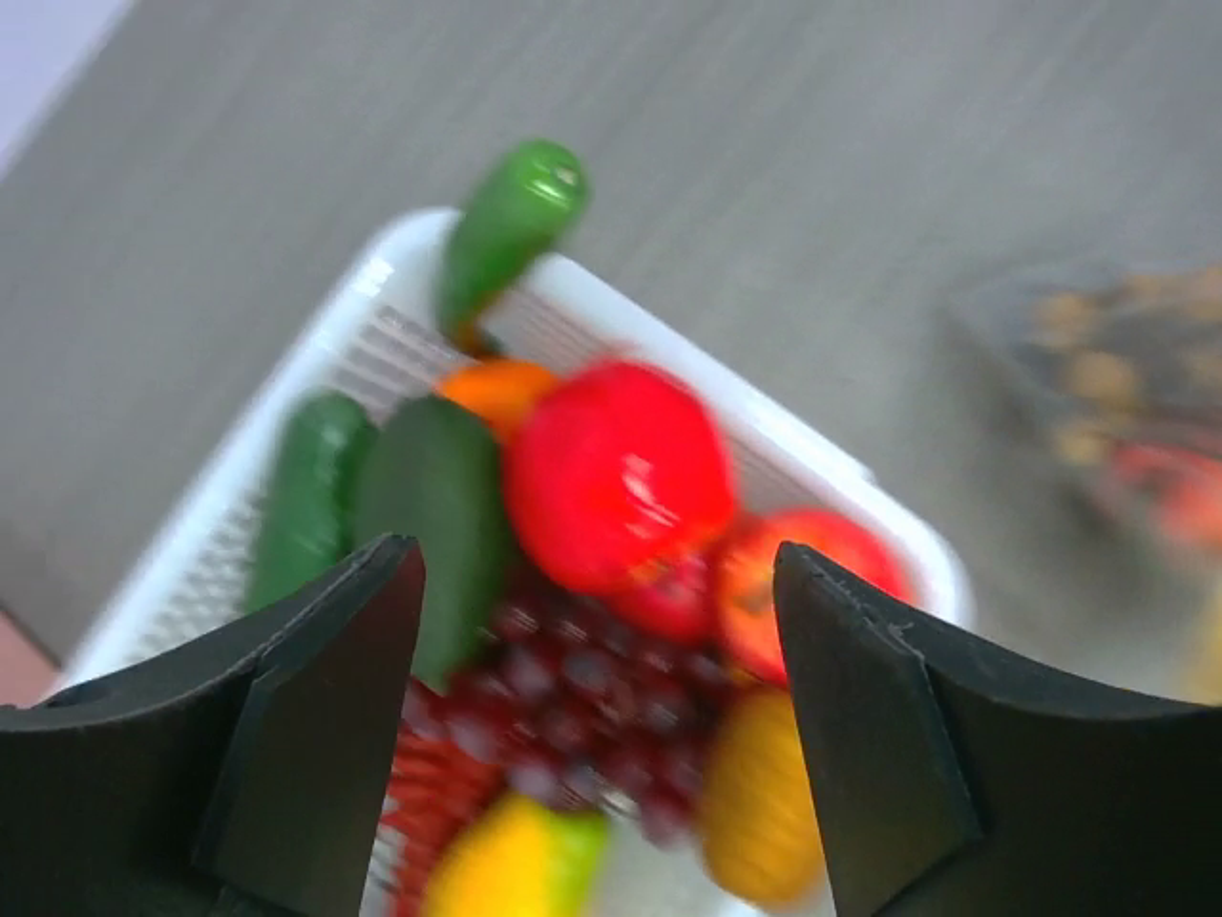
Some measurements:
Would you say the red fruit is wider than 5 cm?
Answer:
yes
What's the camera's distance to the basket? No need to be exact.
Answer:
30 cm
